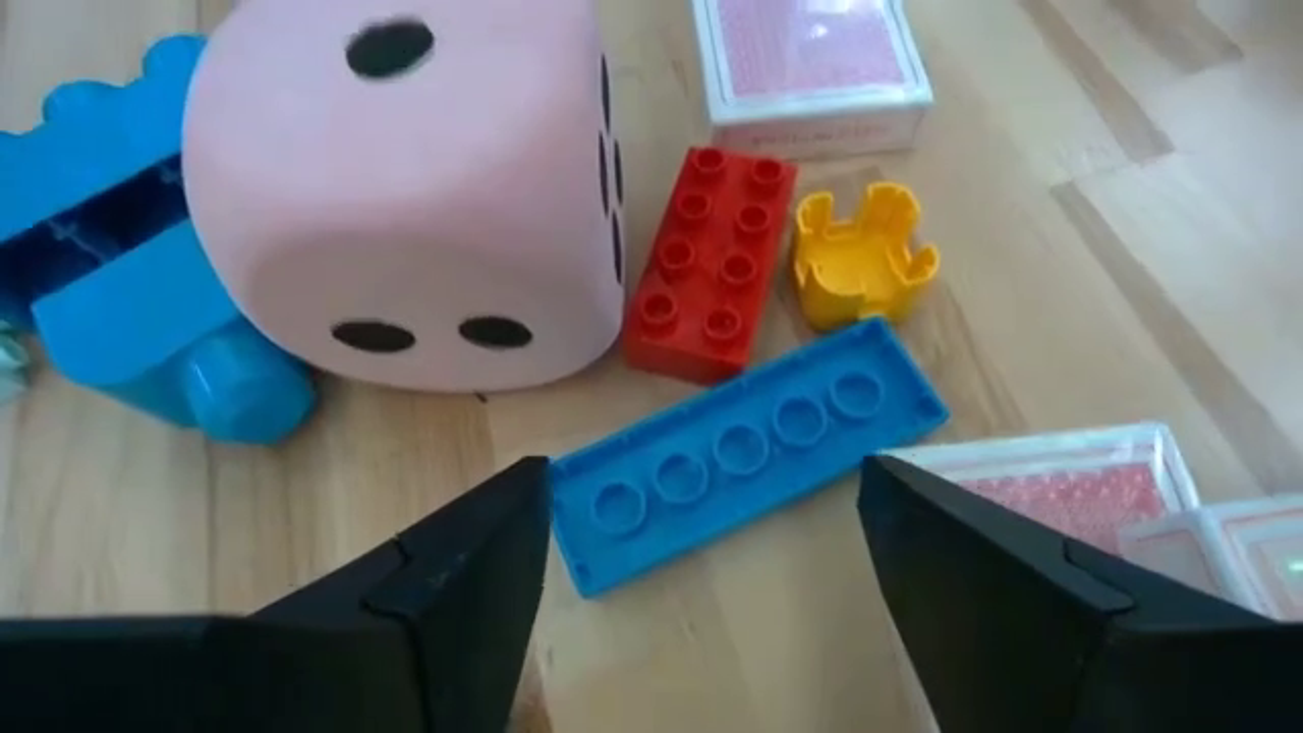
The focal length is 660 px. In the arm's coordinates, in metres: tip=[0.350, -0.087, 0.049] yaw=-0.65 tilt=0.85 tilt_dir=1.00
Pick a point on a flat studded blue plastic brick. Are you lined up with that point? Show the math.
Flat studded blue plastic brick: at (748, 453)
Spot straight below the gripper: (721, 563)
Error right in the picture ≈ 0.007 m
Error up in the picture ≈ 0.023 m
Picture right, in the arm's axes = (cos(yaw), sin(yaw)) = (cos(-0.65), sin(-0.65)) = (0.796, -0.605)
Picture up, in the arm's axes = (-sin(yaw), cos(yaw)) = (0.605, 0.796)
Move = error right × picture right + error up × picture up = 0.007 × (0.796, -0.605) + 0.023 × (0.605, 0.796) = (0.019, 0.014) m
New position = tip + move = (0.350, -0.087) + (0.019, 0.014) = (0.369, -0.073) m
Distance to move = √(0.019² + 0.014²) = 0.024 m
Lined up (within 0.02 m)? 0.024 ≥ 0.02, so no
